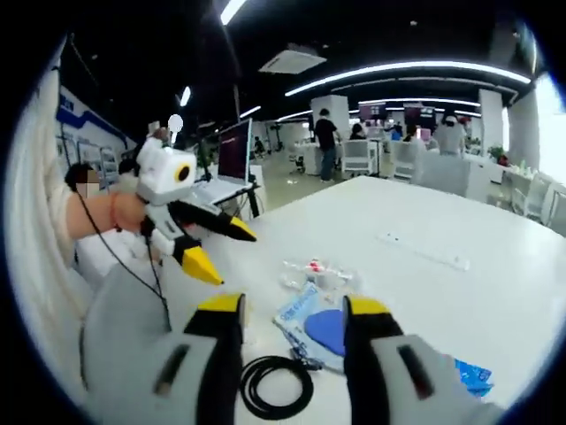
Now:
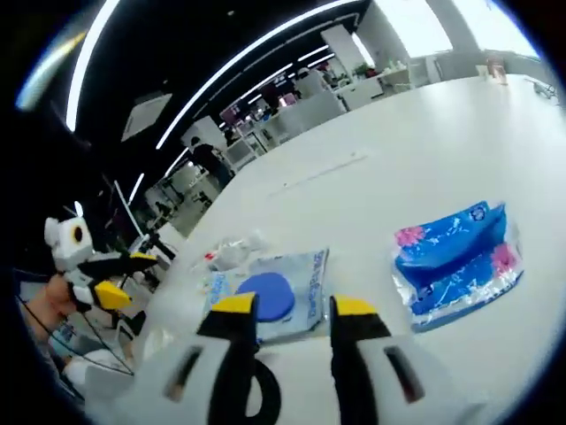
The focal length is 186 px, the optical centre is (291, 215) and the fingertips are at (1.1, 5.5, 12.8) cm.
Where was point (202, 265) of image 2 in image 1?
[302, 268]
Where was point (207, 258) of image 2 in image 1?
[311, 268]
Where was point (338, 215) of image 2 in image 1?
[423, 308]
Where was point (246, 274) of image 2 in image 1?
[333, 304]
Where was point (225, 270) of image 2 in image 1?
[319, 287]
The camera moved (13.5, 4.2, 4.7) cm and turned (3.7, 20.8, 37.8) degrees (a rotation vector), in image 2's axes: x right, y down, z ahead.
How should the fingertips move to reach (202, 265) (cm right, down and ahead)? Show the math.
Same point in image 1: (302, 268)
Lens distortion: too large to triangulate
Depth by eye ≈ 30.4 cm
Right of the camera ≈ -16.3 cm
Down from the camera ≈ 9.2 cm
Offset = (right, down, depth) - fingertips = (-16.3, 9.2, 30.4) - (1.1, 5.5, 12.8) = (-17.4, 3.7, 17.6) cm
Between the fingers? no
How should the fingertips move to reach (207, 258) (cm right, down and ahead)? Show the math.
Same point in image 1: (311, 268)
Lens distortion: too large to triangulate
Depth by eye ≈ 30.6 cm
Right of the camera ≈ -15.3 cm
Down from the camera ≈ 8.0 cm
Offset = (right, down, depth) - fingertips = (-15.3, 8.0, 30.6) - (1.1, 5.5, 12.8) = (-16.4, 2.5, 17.8) cm
Between the fingers? no
